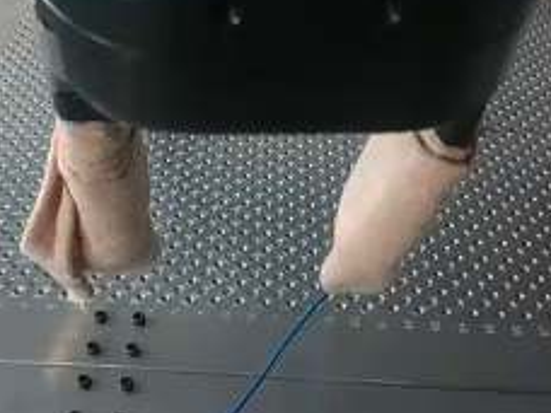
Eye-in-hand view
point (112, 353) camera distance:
0.542 m.
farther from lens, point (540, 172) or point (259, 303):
Point (540, 172).
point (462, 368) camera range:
0.552 m.
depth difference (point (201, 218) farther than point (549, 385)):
0.116 m.
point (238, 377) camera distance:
0.533 m.
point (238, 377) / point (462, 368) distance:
0.164 m.
